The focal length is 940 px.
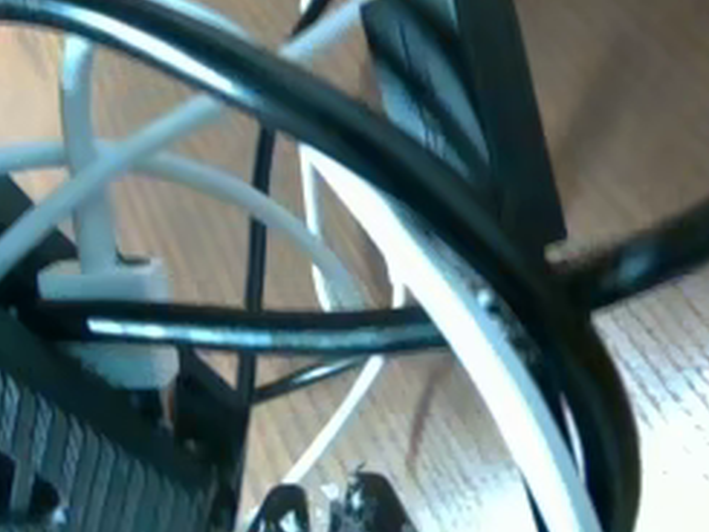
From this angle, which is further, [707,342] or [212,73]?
[707,342]

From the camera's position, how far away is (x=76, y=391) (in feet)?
0.304

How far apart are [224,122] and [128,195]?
2.19 inches

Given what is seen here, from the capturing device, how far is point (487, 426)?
20.3cm

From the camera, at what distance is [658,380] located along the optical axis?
6.98 inches

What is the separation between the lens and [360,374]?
0.231 m

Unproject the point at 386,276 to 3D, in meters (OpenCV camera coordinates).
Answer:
(0.007, 0.002, 0.227)

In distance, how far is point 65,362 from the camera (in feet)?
0.309

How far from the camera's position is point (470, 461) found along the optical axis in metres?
0.205

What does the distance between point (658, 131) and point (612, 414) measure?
0.365 ft

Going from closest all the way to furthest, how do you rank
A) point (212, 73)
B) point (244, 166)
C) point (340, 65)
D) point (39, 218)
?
point (212, 73) < point (39, 218) < point (340, 65) < point (244, 166)

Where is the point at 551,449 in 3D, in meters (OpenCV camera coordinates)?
(0.016, 0.015, 0.080)

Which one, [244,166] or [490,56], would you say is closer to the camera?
[490,56]

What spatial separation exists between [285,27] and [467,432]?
0.408ft

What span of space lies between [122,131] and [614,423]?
10.29 inches

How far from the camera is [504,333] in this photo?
0.082 metres

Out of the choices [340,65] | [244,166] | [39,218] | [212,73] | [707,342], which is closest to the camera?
[212,73]

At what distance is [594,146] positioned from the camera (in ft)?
0.624

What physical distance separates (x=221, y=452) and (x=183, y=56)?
48 millimetres

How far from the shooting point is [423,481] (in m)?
0.214

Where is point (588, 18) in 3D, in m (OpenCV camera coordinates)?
(0.048, -0.051, 0.193)

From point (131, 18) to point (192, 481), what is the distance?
4.7 centimetres
